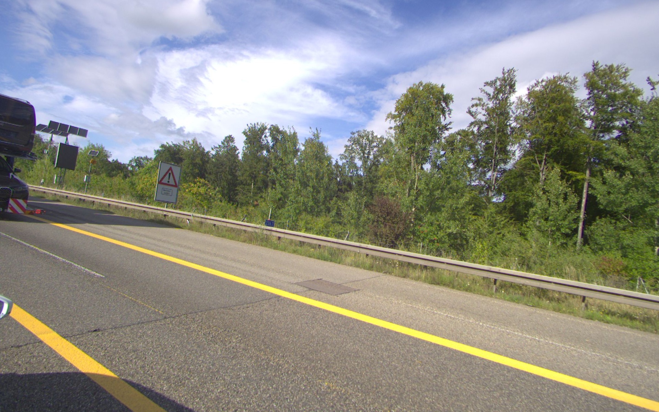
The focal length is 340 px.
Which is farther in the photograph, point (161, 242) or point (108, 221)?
point (108, 221)

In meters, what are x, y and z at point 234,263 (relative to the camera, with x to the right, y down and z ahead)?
(-2.43, 1.18, 8.57)

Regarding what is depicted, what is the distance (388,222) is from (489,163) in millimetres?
37604

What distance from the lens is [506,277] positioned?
9.03 metres

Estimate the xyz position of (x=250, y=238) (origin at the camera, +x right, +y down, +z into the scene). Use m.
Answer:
(-3.25, 0.92, 13.74)

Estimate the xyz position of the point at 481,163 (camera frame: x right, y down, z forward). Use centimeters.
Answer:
(2378, -781, 5352)

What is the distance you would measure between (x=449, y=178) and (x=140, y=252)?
17.9 meters

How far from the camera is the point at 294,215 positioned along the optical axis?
28.1m

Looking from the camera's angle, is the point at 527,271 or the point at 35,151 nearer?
the point at 527,271

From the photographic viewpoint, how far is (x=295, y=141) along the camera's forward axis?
97.4 feet

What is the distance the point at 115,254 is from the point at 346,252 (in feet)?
23.0

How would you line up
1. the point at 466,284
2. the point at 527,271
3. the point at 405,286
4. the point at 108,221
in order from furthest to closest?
the point at 108,221 → the point at 527,271 → the point at 466,284 → the point at 405,286

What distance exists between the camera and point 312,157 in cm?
2960

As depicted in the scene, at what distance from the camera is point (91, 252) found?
7.45 meters

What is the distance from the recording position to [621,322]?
7662 mm

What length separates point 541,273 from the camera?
9.29m

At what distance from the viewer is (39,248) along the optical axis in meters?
7.16

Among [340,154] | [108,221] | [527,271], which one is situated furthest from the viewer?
[340,154]

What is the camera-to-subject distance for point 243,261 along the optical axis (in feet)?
29.9

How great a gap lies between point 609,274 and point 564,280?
9.75m

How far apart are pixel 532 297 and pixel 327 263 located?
19.0ft

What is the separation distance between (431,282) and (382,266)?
1.65 meters

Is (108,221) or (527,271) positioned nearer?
(527,271)
